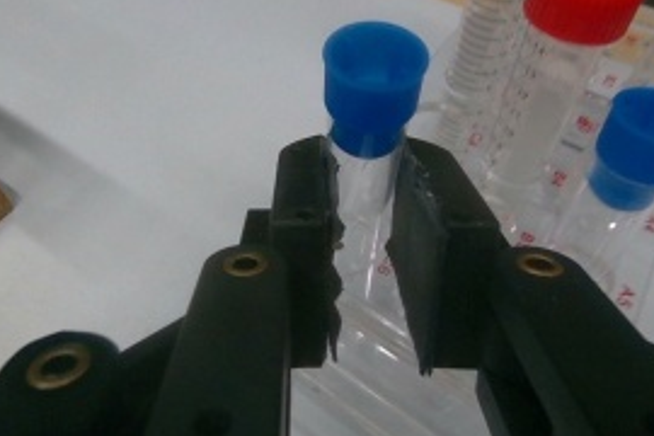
The blue cap at (x=376, y=54) is approximately 12 mm in width.
The range from the camera to the blue cap at (x=376, y=54) is 71 mm.
Measured along its longest side, the blue cap at (x=376, y=54) is about 19 mm.
